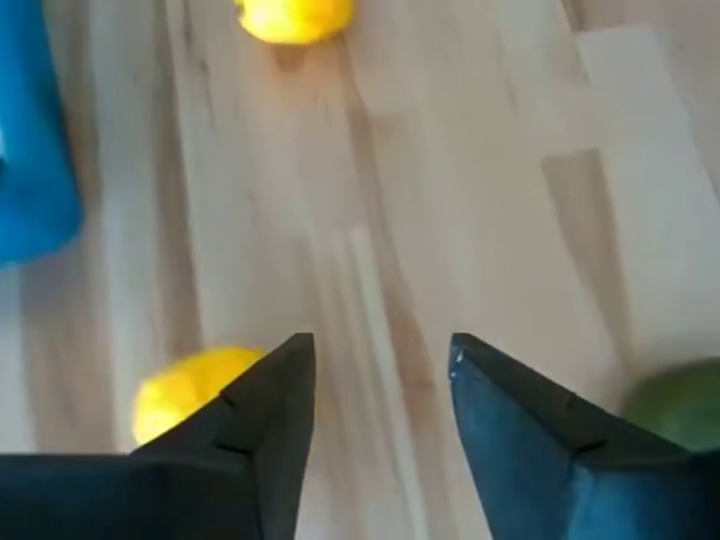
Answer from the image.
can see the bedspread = no
